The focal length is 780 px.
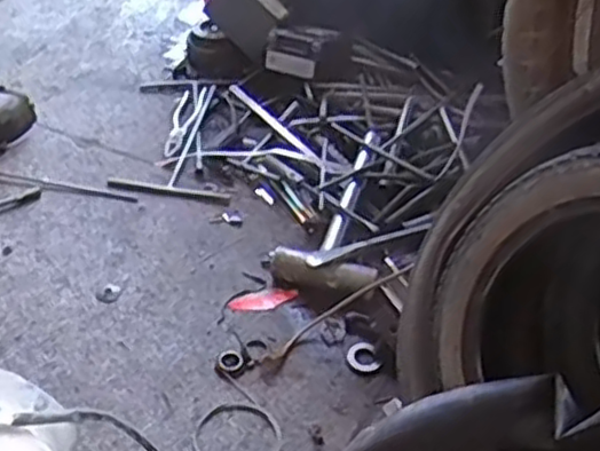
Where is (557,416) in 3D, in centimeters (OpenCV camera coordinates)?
(24.6, 18.3, 73.9)

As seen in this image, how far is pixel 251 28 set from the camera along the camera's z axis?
4.876ft

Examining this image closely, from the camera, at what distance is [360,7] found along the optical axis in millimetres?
1535

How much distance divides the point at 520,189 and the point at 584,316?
147 mm

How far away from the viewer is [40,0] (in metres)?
1.783

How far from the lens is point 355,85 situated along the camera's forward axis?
1426 mm

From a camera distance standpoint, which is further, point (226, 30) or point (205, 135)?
point (226, 30)

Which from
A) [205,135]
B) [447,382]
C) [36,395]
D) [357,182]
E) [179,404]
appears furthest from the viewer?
[205,135]

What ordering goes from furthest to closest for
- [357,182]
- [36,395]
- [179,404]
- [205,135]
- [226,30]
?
1. [226,30]
2. [205,135]
3. [357,182]
4. [179,404]
5. [36,395]

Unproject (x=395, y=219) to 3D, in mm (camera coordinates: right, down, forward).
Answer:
(151, -8, 1250)

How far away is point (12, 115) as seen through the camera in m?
1.309

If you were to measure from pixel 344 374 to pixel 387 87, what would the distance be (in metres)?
0.651

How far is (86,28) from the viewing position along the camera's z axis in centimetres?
168.1

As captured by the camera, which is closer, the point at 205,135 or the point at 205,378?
the point at 205,378

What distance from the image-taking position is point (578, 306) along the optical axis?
31.76 inches

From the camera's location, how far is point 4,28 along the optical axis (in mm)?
1661

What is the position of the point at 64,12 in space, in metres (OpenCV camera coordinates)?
(-0.512, -0.460, 1.732)

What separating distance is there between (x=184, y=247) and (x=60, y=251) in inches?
7.21

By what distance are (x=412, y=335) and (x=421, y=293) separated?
0.167ft

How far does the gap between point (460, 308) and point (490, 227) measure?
0.092 metres

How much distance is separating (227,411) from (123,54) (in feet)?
3.021

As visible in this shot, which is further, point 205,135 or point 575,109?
point 205,135

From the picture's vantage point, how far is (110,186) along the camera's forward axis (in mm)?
1259
